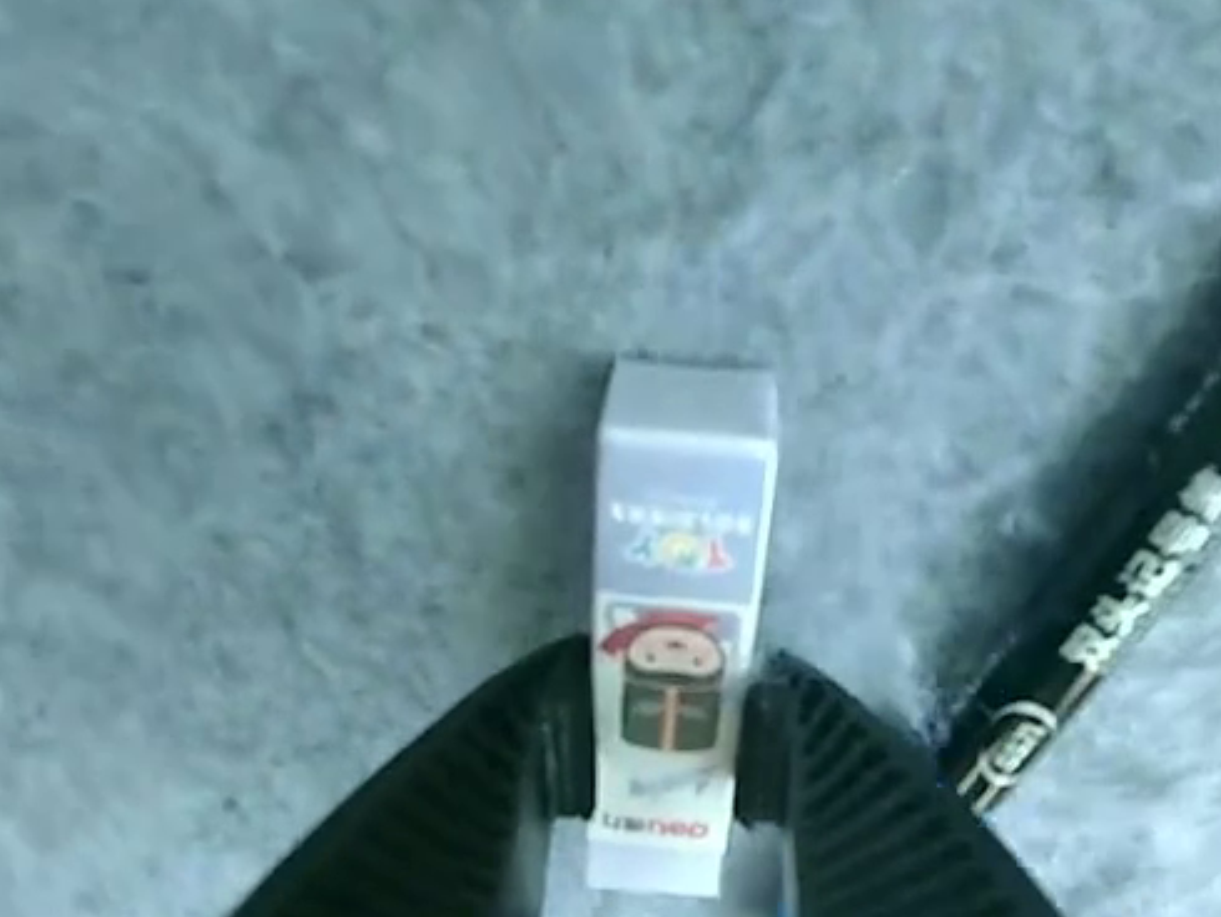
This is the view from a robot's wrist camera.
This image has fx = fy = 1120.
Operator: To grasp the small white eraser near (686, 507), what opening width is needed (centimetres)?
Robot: 1.6 centimetres
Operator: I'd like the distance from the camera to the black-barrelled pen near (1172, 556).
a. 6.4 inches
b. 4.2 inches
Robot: b
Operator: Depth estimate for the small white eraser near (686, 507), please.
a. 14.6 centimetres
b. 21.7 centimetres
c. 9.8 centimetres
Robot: c
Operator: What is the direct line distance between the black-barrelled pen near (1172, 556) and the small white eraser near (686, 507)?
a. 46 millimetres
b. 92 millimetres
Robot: a
